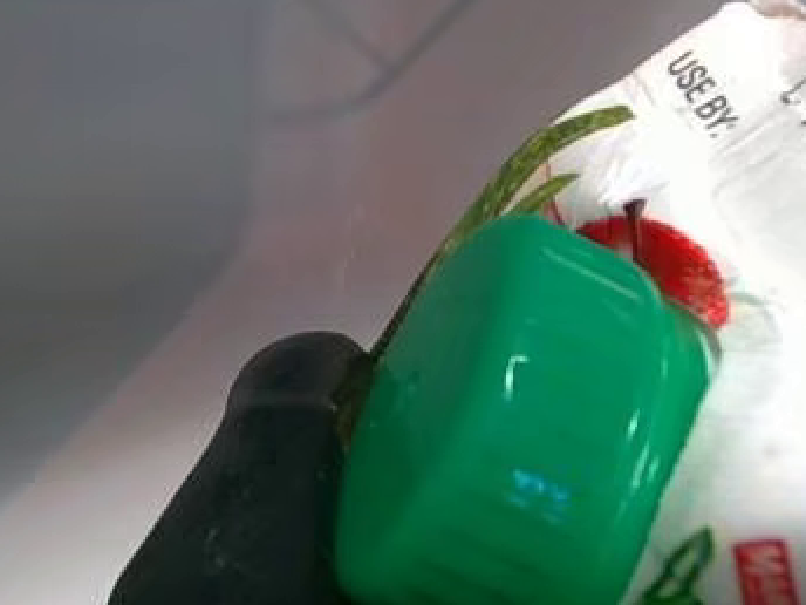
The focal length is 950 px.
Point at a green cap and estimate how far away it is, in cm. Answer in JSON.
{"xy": [500, 521], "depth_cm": 6.1}
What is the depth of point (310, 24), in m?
0.361
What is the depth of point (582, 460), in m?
0.062
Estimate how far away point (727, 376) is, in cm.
6.5
